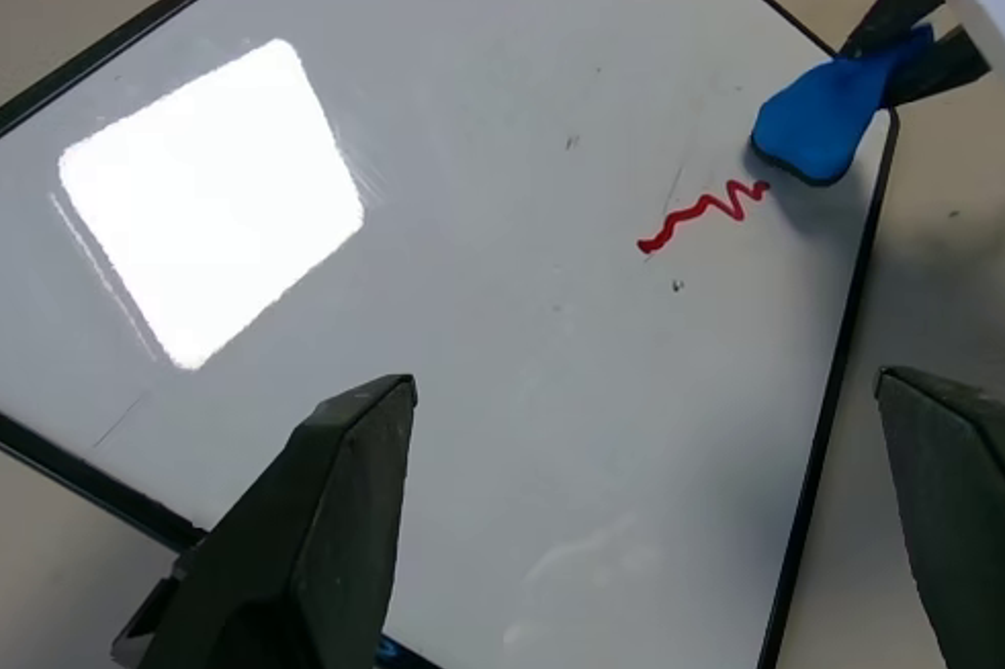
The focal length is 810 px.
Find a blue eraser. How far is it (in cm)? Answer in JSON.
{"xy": [811, 127], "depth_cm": 26.6}
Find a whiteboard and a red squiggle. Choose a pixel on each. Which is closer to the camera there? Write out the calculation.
Whiteboard: pixel (396, 154), depth ≈ 20.4 cm
Red squiggle: pixel (733, 209), depth ≈ 25.7 cm
Depths: 20.4 < 25.7
Answer: whiteboard
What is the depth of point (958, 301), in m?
0.26
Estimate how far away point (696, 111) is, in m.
0.27
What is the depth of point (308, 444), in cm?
9.7
